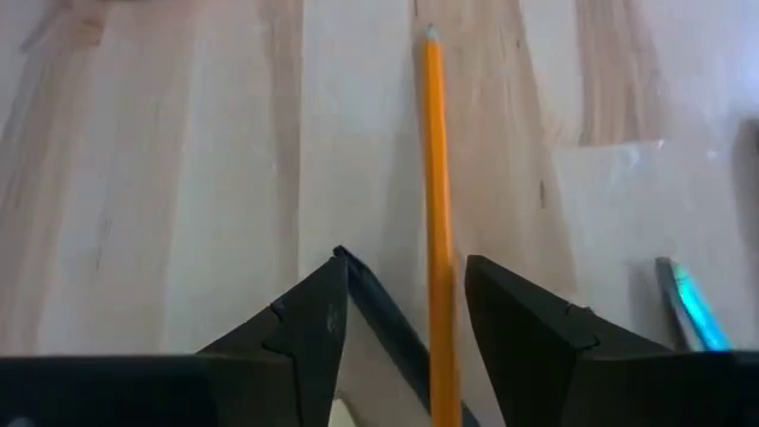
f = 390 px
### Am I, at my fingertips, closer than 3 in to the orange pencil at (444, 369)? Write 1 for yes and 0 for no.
1

